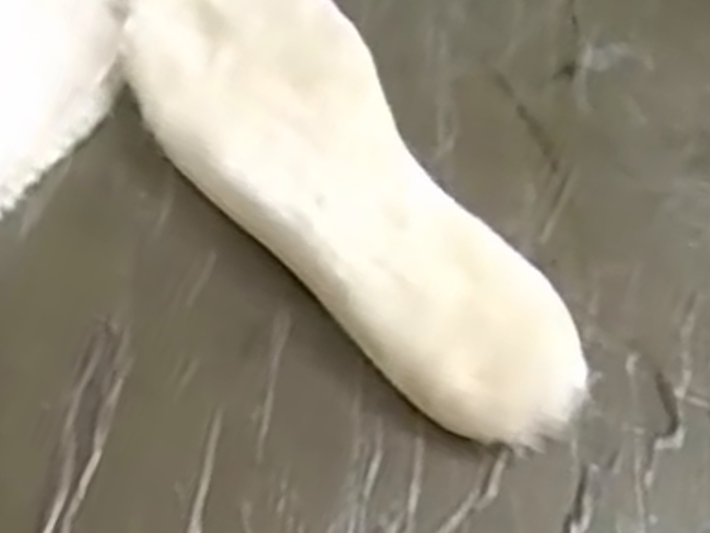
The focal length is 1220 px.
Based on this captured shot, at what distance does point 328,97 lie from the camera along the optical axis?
1.645 ft

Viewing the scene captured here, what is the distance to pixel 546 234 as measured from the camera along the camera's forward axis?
48.5 cm

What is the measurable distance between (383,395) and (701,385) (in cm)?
11.5

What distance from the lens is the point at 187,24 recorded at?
20.39 inches

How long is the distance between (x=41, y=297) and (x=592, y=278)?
0.213 metres

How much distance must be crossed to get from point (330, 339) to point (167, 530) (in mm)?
94

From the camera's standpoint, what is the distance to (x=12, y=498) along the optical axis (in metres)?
0.416

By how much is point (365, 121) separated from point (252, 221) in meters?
0.065

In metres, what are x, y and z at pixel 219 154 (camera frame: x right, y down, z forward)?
(-0.055, -0.044, 0.484)

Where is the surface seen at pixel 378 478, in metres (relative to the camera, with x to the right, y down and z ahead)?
(0.008, 0.074, 0.423)

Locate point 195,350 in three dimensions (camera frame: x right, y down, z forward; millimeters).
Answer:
(-60, 32, 451)

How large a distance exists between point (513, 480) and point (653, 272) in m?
0.106

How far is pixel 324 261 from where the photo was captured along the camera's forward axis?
0.456m

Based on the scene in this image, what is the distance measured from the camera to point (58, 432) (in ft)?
1.416

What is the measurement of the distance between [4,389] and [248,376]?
3.55 inches

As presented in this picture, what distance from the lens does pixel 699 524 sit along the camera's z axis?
16.39 inches

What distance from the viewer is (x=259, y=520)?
0.413 m

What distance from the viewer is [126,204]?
0.488 meters
